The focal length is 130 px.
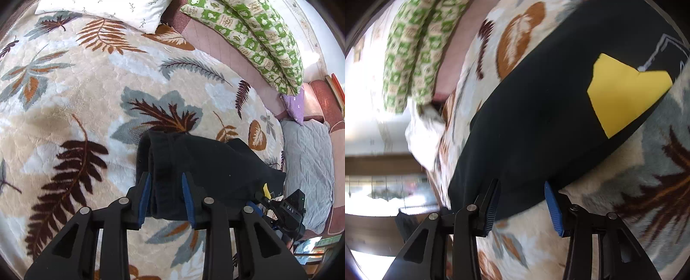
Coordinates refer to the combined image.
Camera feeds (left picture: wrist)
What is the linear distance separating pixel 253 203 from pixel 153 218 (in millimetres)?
241

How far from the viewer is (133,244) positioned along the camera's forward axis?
131 millimetres

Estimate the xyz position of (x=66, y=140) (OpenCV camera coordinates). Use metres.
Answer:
(-0.120, -0.001, 0.128)

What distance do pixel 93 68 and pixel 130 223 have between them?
0.219 metres

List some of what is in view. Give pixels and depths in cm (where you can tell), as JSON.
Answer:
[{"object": "purple cushion", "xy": [295, 105]}, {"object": "black pants", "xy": [204, 164]}, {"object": "green-and-cream quilt", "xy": [258, 38]}, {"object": "white floral pillow", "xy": [112, 10]}, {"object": "leaf-patterned blanket", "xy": [86, 90], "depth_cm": 15.6}]

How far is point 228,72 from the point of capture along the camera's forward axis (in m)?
0.378

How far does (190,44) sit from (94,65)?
30.3cm

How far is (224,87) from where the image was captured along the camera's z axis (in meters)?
0.335

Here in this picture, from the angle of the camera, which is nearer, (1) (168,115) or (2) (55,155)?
(2) (55,155)

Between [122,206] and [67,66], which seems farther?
[67,66]

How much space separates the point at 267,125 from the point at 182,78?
44.3 cm

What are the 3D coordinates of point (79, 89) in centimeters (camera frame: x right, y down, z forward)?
(-12.5, -7.4, 15.0)

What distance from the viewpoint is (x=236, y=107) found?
331 mm

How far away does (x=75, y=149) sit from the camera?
0.432ft

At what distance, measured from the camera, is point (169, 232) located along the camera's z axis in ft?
0.526

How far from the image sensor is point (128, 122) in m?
0.178

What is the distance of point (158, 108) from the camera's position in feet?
0.684

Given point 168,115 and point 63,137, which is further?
point 168,115
